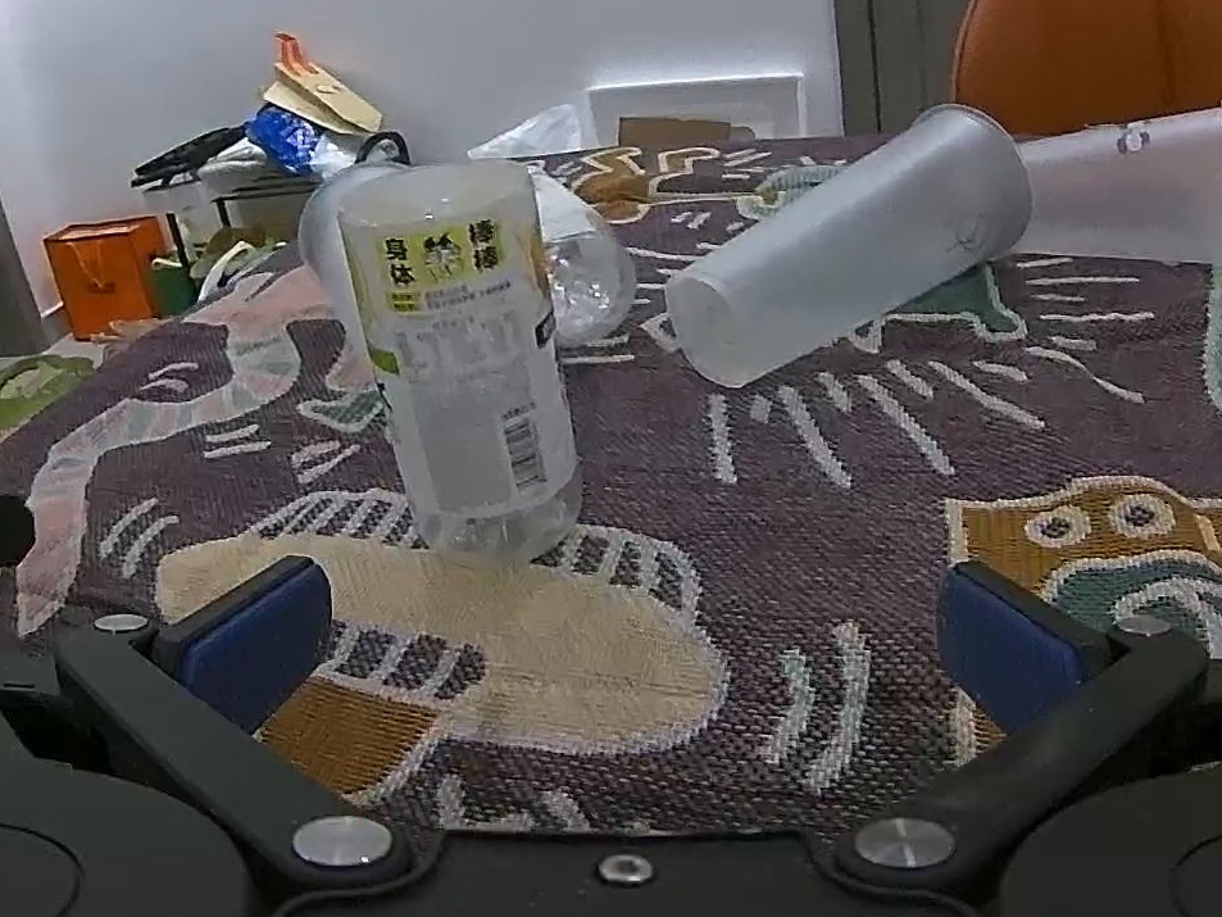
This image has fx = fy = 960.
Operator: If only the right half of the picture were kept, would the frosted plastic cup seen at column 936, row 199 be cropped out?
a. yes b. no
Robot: b
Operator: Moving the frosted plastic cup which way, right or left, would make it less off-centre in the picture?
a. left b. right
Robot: a
